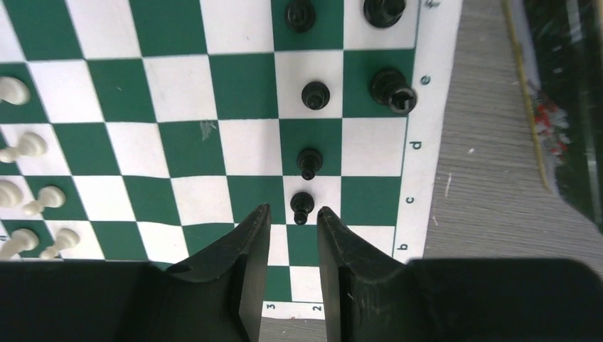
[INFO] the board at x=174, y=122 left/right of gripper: Left
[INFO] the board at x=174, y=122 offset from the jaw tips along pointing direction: 6 centimeters
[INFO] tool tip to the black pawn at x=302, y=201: 5 centimeters
